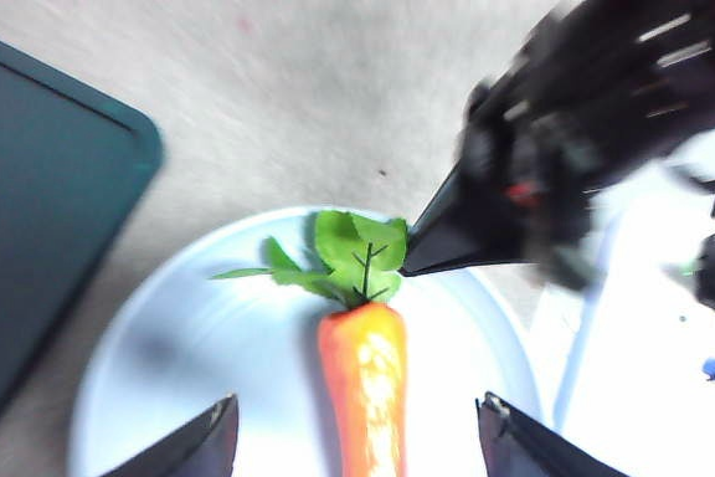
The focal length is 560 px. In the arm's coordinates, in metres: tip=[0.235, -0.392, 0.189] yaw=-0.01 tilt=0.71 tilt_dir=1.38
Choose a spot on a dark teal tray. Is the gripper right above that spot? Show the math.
Dark teal tray: pixel (29, 211)
Where the gripper would land: (310, 460)
Offset right in the image ≈ -0.156 m
Offset up in the image ≈ 0.128 m
Image right, in the arm's axes = (cos(yaw), sin(yaw)) = (cos(-0.01), sin(-0.01)) = (1.000, -0.010)
Image up, in the arm's axes = (-sin(yaw), cos(yaw)) = (0.010, 1.000)
Move = offset right × image right + offset up × image up = -0.156 × (1.000, -0.010) + 0.128 × (0.010, 1.000) = (-0.155, 0.130) m
Goal = tip + move = (0.235, -0.392) + (-0.155, 0.130) = (0.080, -0.262) m
Distance to move = √((-0.155)² + 0.130²) = 0.202 m
Lined up (within 0.02 m)? 0.202 ≥ 0.02, so no
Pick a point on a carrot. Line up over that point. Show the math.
Carrot: pixel (370, 460)
Where the gripper would land: (310, 460)
Offset right in the image ≈ 0.026 m
Offset up in the image ≈ -0.002 m
Image right, in the arm's axes = (cos(yaw), sin(yaw)) = (cos(-0.01), sin(-0.01)) = (1.000, -0.010)
Image up, in the arm's axes = (-sin(yaw), cos(yaw)) = (0.010, 1.000)
Move = offset right × image right + offset up × image up = 0.026 × (1.000, -0.010) + (-0.002) × (0.010, 1.000) = (0.026, -0.002) m
Goal = tip + move = (0.235, -0.392) + (0.026, -0.002) = (0.261, -0.394) m
Distance to move = √(0.026² + (-0.002)²) = 0.026 m
Lined up to begin with (within 0.02 m)? 0.026 ≥ 0.02, so no
